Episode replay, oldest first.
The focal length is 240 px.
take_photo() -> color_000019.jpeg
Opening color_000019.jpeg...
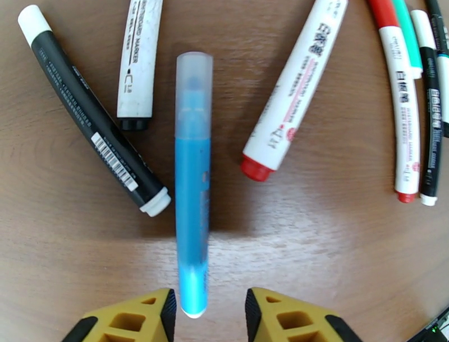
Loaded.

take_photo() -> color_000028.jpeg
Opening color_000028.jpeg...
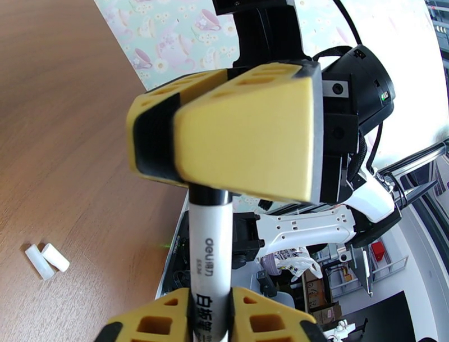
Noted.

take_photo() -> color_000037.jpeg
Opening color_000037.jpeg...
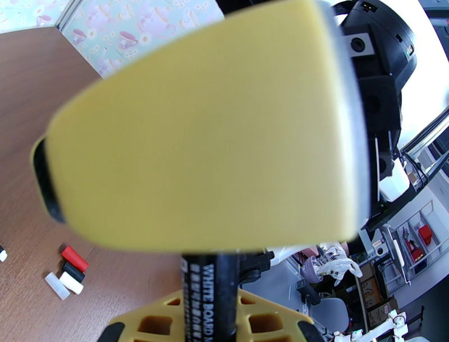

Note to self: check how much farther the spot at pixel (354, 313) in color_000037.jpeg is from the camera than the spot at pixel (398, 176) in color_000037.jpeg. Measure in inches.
70.3 inches.
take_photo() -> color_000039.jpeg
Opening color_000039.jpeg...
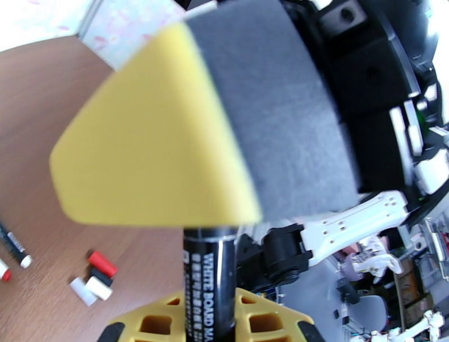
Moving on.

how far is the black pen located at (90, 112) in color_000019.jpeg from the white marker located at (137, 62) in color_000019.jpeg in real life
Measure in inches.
1.2 inches.
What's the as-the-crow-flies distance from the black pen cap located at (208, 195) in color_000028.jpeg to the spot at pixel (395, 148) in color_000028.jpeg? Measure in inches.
31.9 inches.
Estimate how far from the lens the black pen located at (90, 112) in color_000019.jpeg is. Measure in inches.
3.5 inches.
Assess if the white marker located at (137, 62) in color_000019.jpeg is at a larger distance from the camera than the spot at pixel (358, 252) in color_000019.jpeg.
No.
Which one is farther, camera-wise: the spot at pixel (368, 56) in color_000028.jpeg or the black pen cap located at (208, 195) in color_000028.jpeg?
The spot at pixel (368, 56) in color_000028.jpeg.
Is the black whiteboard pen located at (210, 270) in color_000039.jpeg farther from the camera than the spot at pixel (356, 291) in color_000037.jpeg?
No.
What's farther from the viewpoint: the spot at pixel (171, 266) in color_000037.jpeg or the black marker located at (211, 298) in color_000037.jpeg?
The spot at pixel (171, 266) in color_000037.jpeg.
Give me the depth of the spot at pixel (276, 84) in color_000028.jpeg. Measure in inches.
2.1 inches.
